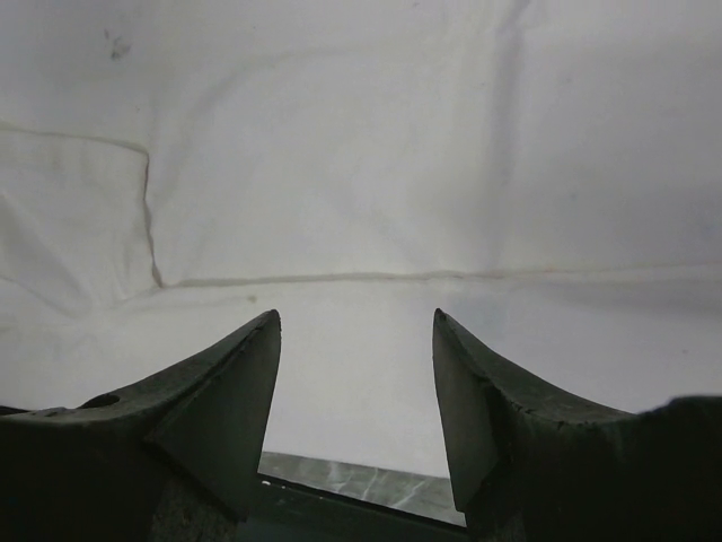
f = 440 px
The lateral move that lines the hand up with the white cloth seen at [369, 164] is 0.4 centimetres right.
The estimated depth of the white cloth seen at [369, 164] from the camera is 23.6 centimetres.
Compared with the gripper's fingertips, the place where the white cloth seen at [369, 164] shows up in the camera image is higher.
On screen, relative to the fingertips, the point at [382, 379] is lower.
